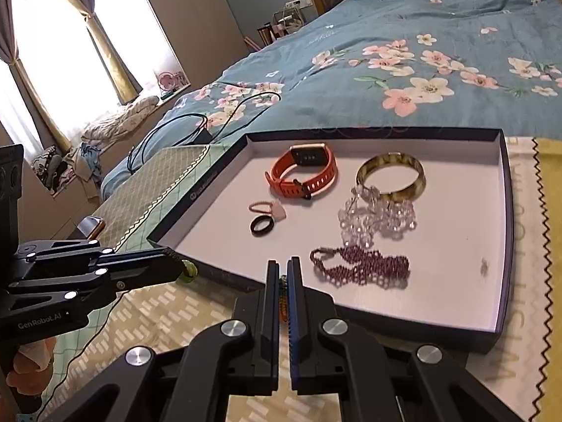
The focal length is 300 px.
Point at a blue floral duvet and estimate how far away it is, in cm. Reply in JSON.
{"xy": [466, 47], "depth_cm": 65.0}
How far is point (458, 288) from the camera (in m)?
0.162
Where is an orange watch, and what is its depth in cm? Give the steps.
Position in the image: (318, 154)
Endpoints: (279, 194), (330, 148)
Span in pixels = √((330 - 279)² + (194 - 148)²) = 69 px
Physical span ≈ 6.9 cm
Depth = focal length · physical span / span in pixels = 300 · 6.9 / 69 = 30.0 cm
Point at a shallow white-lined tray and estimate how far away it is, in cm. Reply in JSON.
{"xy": [457, 284], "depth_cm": 16.4}
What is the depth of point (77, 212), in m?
1.785
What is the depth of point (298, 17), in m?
2.274
